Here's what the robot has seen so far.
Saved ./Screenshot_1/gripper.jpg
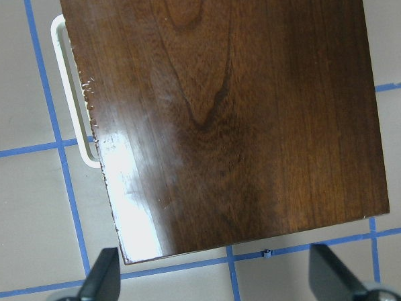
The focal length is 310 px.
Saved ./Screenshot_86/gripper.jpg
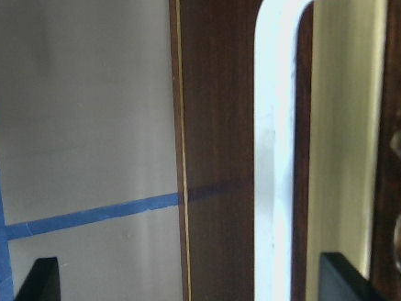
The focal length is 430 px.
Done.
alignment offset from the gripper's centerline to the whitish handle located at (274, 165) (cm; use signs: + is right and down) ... +2.8, -4.2
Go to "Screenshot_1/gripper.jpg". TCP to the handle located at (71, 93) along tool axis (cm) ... 18.8
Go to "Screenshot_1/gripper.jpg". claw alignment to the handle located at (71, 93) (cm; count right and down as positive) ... -14.0, -8.9
